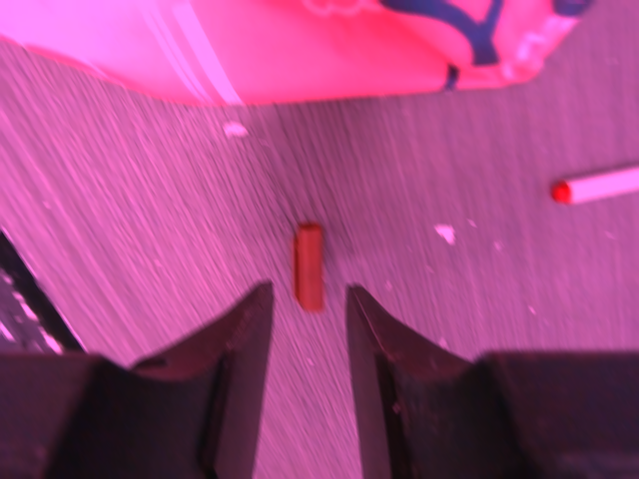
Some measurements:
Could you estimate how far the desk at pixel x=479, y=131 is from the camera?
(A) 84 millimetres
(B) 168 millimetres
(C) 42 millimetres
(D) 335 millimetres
B

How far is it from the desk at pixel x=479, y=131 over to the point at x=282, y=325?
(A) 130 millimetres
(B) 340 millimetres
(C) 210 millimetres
A

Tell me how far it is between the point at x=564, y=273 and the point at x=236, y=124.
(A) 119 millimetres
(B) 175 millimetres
B

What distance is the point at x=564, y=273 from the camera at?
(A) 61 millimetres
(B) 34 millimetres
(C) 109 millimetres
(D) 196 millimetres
D

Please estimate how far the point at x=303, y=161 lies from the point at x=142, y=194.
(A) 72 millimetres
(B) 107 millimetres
A

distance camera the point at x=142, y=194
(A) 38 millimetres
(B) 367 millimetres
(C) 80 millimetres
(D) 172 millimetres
D

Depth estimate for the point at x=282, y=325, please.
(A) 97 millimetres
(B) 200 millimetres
B

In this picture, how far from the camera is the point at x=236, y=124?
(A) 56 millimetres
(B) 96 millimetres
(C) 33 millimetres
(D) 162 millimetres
D

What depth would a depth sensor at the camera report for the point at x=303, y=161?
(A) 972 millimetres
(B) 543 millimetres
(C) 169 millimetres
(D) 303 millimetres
C

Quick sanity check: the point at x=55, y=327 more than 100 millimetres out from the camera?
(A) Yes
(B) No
A

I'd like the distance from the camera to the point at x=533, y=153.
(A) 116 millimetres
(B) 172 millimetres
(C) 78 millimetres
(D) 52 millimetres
B

